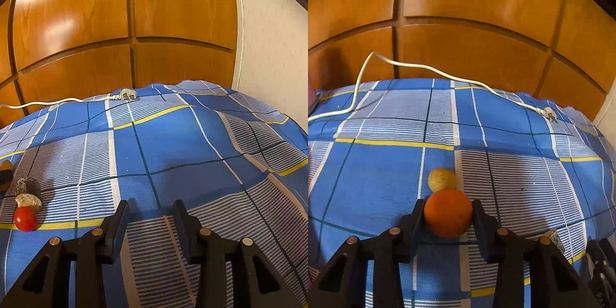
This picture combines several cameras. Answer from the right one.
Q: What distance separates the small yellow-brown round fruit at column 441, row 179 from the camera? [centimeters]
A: 12.2 cm
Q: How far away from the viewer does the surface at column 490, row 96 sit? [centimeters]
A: 26.1 cm
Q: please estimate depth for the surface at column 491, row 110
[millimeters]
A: 246 mm
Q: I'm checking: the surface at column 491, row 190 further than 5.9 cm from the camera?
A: yep
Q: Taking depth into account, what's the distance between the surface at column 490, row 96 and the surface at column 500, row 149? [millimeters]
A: 126 mm
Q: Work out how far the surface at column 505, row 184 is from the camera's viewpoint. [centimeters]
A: 15.7 cm
